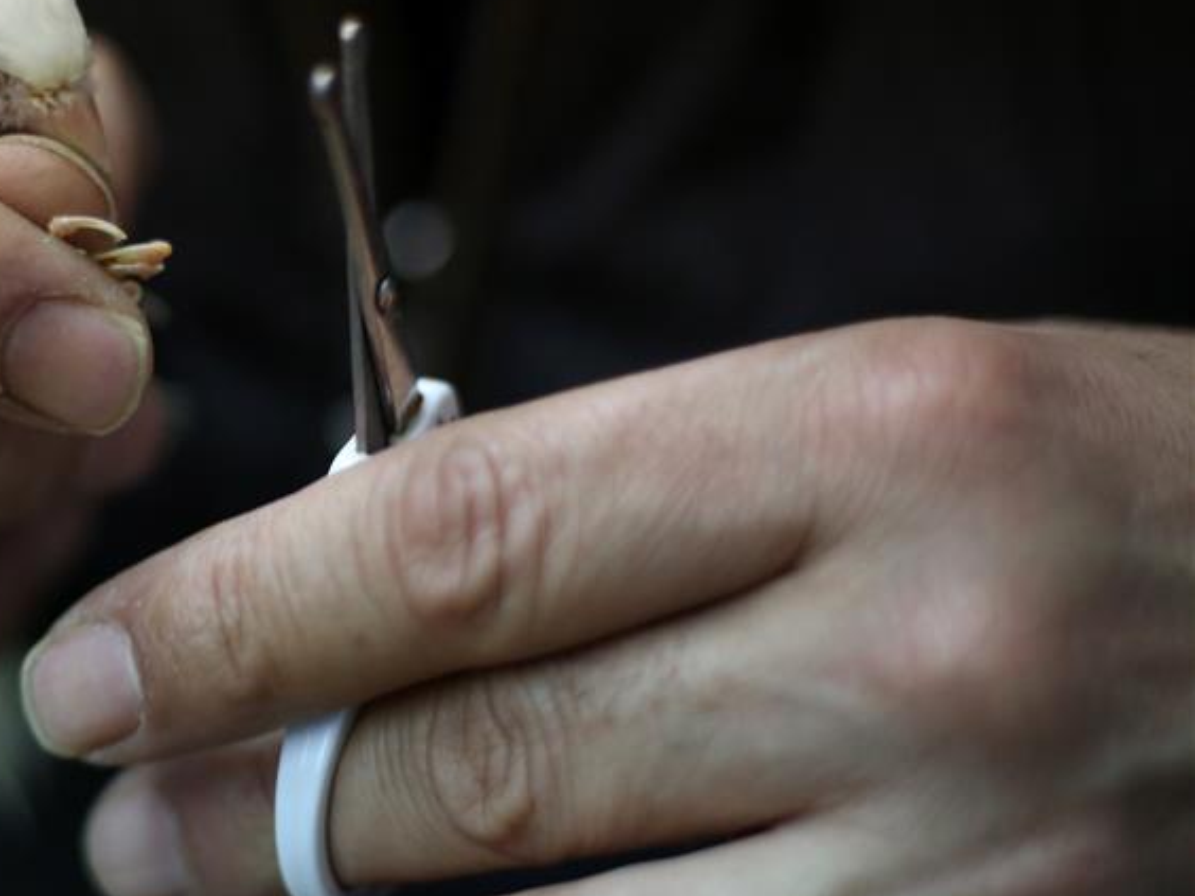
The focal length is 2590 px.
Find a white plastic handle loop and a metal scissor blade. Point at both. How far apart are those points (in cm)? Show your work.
White plastic handle loop: pixel (331, 729), depth ≈ 27.3 cm
Metal scissor blade: pixel (365, 248), depth ≈ 26.3 cm
Gap in the image plane ≈ 5.0 cm
Depth gap = 27.3 − 26.3 = 1.0 cm
Distance = √(gap in the image plane² + depth gap²) = √(5.0² + 1.0²) = 5.1 cm
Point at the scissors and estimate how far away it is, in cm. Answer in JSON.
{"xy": [378, 431], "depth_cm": 27.7}
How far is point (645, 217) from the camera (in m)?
0.39
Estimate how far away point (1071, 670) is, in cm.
24.9
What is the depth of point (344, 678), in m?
0.27
